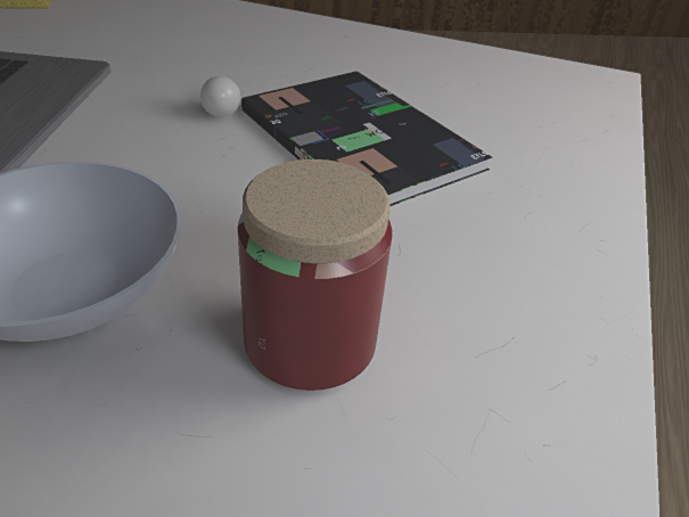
Say how much deeper the book seen at (367, 133) sits than the point at (47, 473). No need to be exact. around 26 centimeters
Can you tell me whether the point at (26, 34) or the jar seen at (312, 271) is closer to the camera? the jar seen at (312, 271)
Please identify which of the point at (245, 18) and the point at (111, 354) is nearest the camera. the point at (111, 354)
